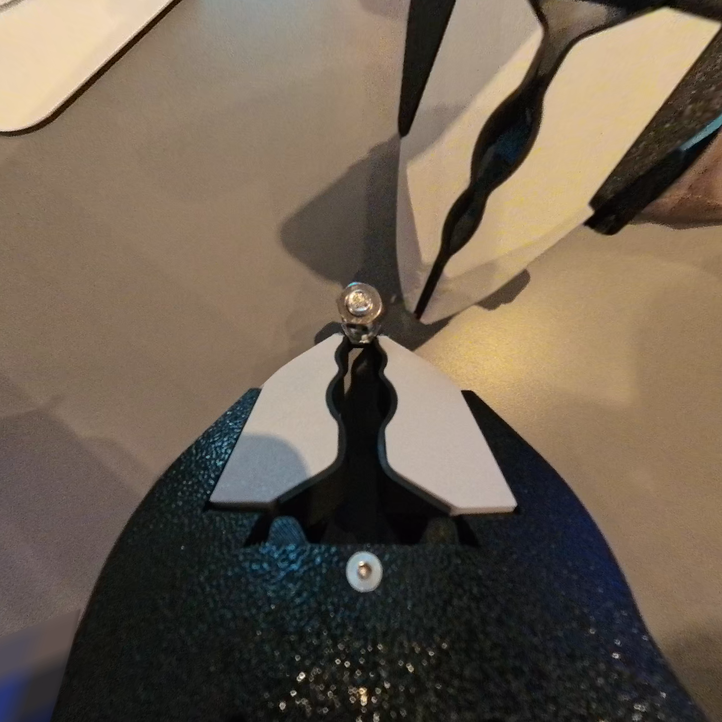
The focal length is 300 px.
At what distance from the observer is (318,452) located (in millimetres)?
75

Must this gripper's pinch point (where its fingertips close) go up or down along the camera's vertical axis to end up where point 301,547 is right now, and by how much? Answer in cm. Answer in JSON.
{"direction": "down", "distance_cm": 4.2}

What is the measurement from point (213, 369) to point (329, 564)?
120mm

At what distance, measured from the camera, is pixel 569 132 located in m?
0.079

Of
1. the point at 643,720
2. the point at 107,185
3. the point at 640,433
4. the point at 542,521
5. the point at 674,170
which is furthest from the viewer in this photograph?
the point at 107,185

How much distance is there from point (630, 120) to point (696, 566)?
0.173m

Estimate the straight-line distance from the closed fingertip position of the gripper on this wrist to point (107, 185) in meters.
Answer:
0.165

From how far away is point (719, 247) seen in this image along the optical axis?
0.514 ft

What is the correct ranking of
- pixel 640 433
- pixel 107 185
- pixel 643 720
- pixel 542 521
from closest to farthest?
1. pixel 643 720
2. pixel 542 521
3. pixel 640 433
4. pixel 107 185

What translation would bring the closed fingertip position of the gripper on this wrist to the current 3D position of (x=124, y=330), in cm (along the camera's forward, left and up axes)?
(0.6, 11.7, 0.6)

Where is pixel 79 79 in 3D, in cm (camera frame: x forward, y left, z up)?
(17.5, 16.2, 16.2)

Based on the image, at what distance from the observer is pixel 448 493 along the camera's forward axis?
6.6cm

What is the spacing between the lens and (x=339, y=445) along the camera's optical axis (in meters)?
0.076

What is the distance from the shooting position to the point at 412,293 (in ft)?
0.356

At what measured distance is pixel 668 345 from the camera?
0.147 metres

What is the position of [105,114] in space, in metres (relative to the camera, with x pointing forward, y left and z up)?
(0.174, 0.147, 0.142)

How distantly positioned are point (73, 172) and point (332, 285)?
0.159 meters

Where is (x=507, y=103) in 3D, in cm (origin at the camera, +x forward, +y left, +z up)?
(8.5, -4.1, 7.2)

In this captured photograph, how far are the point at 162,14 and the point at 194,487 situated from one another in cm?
28.6

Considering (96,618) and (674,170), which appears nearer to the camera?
(96,618)

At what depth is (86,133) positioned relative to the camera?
172 millimetres

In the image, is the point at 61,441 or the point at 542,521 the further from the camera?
the point at 61,441

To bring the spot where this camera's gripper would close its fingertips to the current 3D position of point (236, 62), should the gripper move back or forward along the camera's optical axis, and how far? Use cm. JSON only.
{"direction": "forward", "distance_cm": 3.7}

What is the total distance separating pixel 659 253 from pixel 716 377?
0.218 ft

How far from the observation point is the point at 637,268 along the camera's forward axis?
155 millimetres

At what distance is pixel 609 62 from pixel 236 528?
0.448 feet

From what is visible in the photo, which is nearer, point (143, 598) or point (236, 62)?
point (143, 598)
